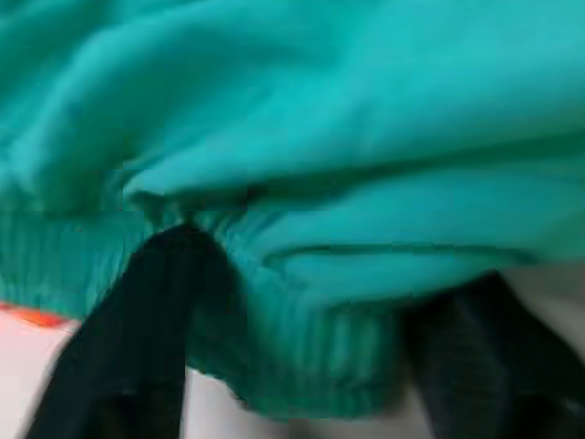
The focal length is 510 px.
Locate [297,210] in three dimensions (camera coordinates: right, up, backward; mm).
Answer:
(1, 1, -77)

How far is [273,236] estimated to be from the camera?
0.08 metres

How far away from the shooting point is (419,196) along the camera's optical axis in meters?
0.07

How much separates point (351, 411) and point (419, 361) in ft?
0.06

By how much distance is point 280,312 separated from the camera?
0.269 ft

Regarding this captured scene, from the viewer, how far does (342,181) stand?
7.3cm

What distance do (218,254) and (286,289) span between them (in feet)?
0.04

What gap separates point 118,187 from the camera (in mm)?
92

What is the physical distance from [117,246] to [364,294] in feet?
0.16

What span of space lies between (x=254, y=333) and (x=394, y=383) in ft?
0.08

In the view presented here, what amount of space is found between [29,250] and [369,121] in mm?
76

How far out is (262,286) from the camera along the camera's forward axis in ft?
0.27

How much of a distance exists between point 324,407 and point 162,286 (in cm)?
3.6

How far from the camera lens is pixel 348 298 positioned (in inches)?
2.84

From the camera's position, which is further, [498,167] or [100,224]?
[100,224]

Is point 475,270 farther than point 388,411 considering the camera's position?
No

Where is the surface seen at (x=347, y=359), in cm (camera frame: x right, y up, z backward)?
(0.8, -2.1, -7.9)

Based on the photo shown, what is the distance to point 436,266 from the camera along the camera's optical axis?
0.07m

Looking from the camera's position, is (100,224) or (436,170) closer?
(436,170)

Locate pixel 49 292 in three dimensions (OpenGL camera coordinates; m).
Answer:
(-0.050, -0.015, -0.102)

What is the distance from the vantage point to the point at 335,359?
8.0cm
